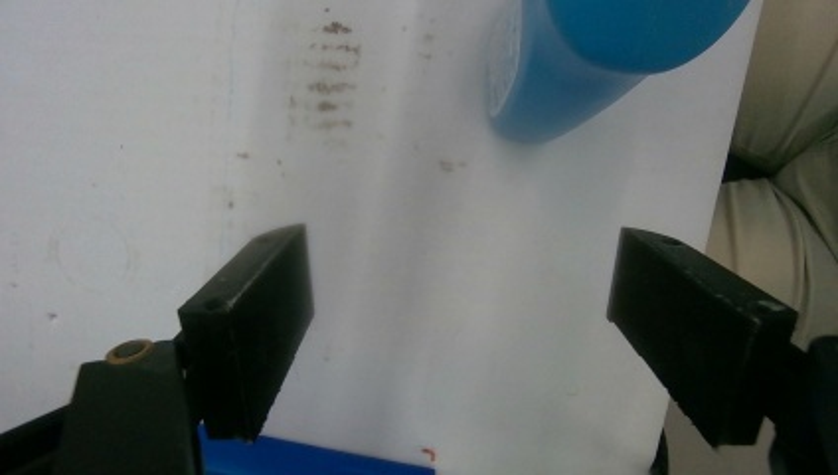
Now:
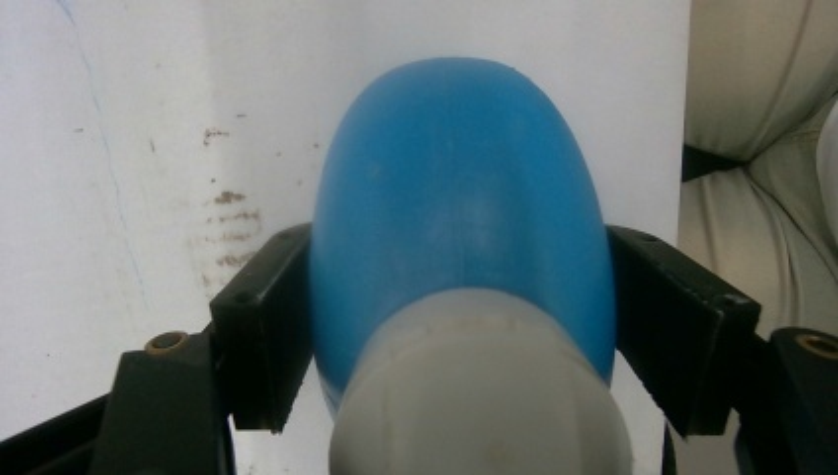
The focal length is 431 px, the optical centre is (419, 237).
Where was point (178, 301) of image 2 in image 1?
[262, 117]
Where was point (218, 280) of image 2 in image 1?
[304, 103]
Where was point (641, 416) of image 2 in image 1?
hidden
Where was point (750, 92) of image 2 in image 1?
[791, 93]
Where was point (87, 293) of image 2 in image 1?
[178, 92]
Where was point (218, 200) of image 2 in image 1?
[326, 29]
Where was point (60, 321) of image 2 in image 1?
[143, 114]
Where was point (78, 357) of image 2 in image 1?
[148, 153]
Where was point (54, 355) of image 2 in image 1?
[127, 146]
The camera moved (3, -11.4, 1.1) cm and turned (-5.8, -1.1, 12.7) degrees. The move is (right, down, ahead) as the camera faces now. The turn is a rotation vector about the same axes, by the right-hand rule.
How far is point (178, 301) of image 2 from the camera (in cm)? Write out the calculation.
In image 1: (262, 117)
Lens distortion: small
With the camera's turn undone = (262, 117) rotated by (5.8, 1.1, -12.7) degrees = (239, 108)
Disparity in y = 108 - 301 = -193 px
Pixels from centre = 108 - 237 = -129 px
Depth = (focal length * move down - pixels from centre * move ahead) / disparity = (431 * (-11.4) - (-129) * 1.1) / (-193) = (-4913.4 - (-141.9)) / (-193) = -4771.5 / (-193) = 24.7 cm
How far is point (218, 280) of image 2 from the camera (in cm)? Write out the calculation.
In image 1: (304, 103)
Lens distortion: small
With the camera's turn undone = (304, 103) rotated by (5.8, 1.1, -12.7) degrees = (277, 84)
Disparity in y = 84 - 280 = -196 px
Pixels from centre = 84 - 237 = -153 px
Depth = (focal length * move down - pixels from centre * move ahead) / disparity = (431 * (-11.4) - (-153) * 1.1) / (-196) = (-4913.4 - (-168.3)) / (-196) = -4745.1 / (-196) = 24.2 cm
